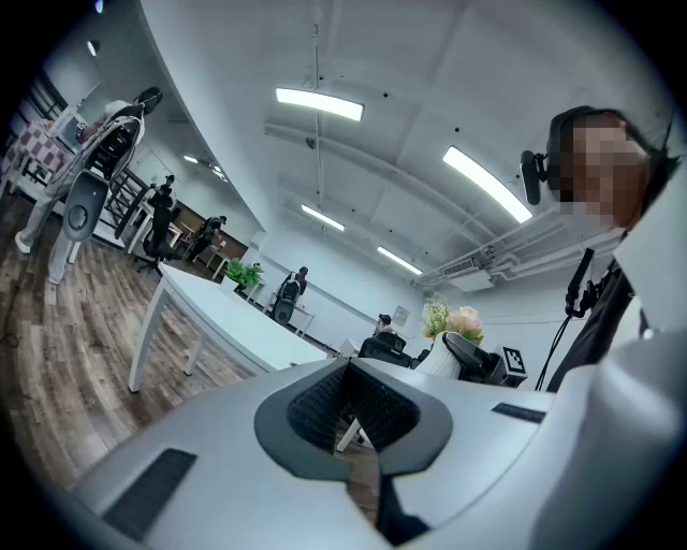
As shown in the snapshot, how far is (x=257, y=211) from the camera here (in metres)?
4.211

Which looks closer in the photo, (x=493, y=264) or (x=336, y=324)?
(x=493, y=264)

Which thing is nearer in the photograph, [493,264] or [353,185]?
[493,264]

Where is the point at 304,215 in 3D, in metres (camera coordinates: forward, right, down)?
(5.010, -1.315, -1.954)

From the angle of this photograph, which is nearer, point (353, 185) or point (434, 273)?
point (353, 185)

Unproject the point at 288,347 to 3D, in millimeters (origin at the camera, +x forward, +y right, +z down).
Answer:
(736, -278, 355)

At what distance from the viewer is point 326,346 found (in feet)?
14.530

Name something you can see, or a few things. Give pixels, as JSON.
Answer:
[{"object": "flowers", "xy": [456, 319]}]

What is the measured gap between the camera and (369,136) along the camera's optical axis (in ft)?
7.043

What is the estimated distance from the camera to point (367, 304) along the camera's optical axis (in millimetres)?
4759

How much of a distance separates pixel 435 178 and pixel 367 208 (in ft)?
5.978

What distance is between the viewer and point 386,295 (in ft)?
15.916

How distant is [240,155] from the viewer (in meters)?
2.778

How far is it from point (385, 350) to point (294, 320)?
11.315 ft

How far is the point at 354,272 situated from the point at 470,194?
3.572 m

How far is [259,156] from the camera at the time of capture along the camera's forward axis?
3195 mm

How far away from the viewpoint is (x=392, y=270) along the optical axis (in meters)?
4.979

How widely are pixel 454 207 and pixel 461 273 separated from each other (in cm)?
134.2
